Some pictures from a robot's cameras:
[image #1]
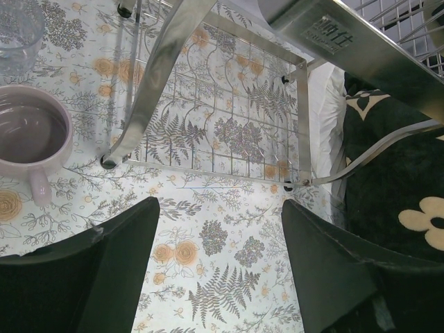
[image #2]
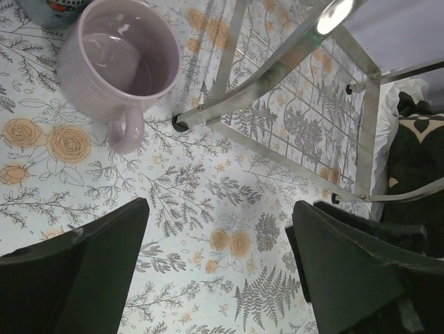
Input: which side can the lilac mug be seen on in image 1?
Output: Left.
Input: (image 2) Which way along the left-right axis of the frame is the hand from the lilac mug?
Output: Right.
